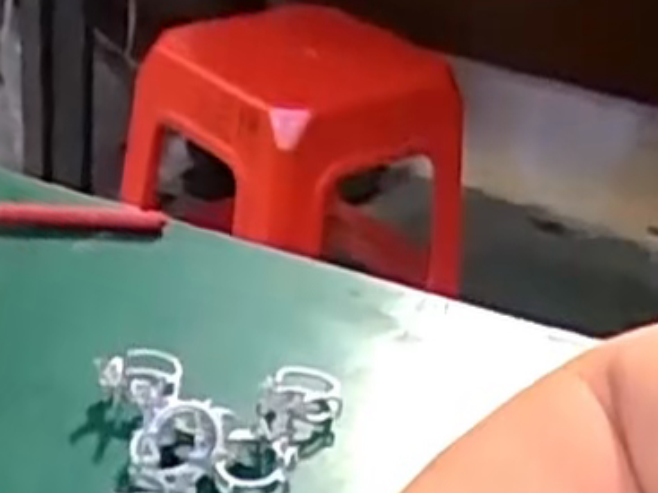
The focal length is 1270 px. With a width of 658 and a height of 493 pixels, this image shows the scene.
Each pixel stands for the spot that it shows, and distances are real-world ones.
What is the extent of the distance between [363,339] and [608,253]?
1697 mm

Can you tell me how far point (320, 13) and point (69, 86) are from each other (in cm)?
30.3

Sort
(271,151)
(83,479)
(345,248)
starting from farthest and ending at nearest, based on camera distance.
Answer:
(345,248), (271,151), (83,479)

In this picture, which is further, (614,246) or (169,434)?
(614,246)

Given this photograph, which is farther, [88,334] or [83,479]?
[88,334]

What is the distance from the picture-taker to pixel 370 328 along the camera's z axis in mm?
497

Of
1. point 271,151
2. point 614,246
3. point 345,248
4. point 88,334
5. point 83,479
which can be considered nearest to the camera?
point 83,479

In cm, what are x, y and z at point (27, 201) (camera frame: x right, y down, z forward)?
(-13.0, -1.9, 54.4)

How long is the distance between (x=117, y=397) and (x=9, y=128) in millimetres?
1448

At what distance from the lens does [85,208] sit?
0.539m

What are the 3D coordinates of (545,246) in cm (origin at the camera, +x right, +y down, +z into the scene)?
(35.4, 0.1, 209.8)

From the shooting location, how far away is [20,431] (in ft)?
1.370

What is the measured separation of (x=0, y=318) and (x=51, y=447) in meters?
0.083

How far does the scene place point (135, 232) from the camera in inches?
21.20

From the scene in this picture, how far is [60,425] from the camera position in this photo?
42.6cm

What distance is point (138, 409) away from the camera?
429 millimetres

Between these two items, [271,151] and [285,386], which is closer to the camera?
[285,386]

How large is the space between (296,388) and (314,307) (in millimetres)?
70

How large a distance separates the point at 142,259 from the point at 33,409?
0.353ft

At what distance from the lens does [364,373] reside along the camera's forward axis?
1.544 feet

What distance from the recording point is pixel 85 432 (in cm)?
42.6

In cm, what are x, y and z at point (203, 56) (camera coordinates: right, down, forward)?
(-13.8, -20.8, 139.9)

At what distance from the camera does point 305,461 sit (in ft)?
1.382
